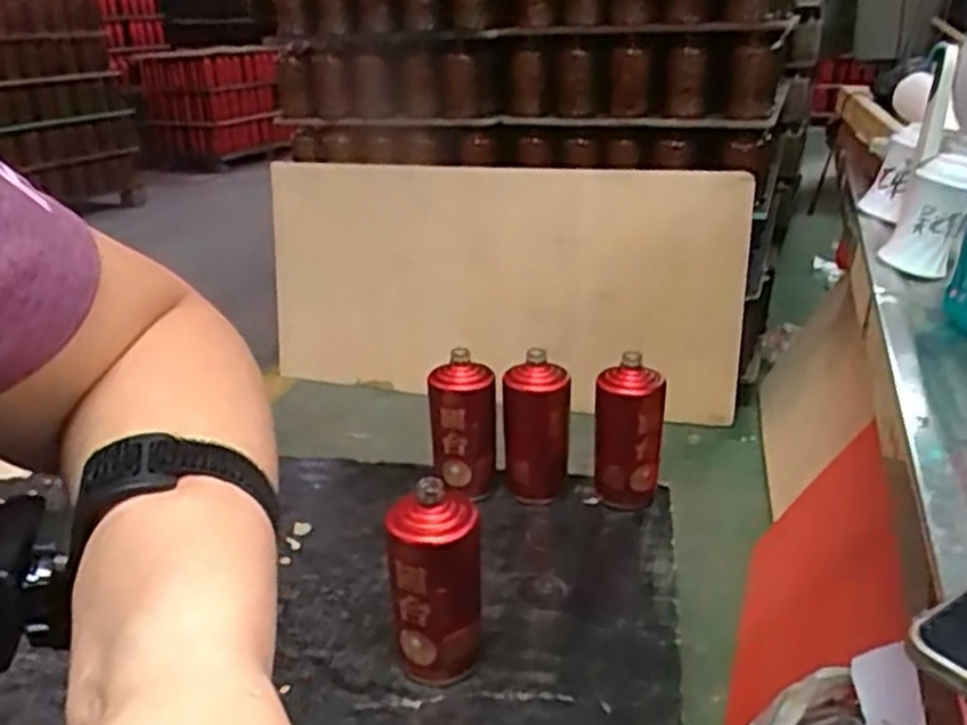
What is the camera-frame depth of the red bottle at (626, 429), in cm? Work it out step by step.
Opposite edges: (632, 350), (626, 509)
Physical size across the view ~ 19.1 cm
Size in the image = sqrt((632 - 626)**2 + (509 - 350)**2) = 159 px
Focal length ~ 840 px
Depth = focal length * physical size / size in the image = 840 * 19.1 / 159 = 100.9 cm
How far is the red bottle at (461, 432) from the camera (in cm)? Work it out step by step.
Opposite edges: (461, 346), (467, 495)
Physical size across the view ~ 18.1 cm
Size in the image = sqrt((467 - 461)**2 + (495 - 346)**2) = 149 px
Depth = focal length * physical size / size in the image = 840 * 18.1 / 149 = 102.0 cm
